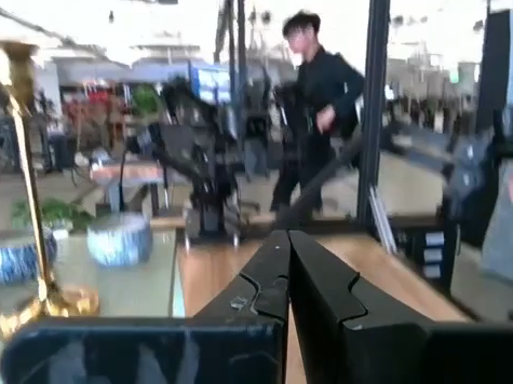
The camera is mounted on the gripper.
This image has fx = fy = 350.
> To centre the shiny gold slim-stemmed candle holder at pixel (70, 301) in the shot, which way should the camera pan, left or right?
Left.
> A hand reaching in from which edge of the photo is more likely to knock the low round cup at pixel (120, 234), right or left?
Left.
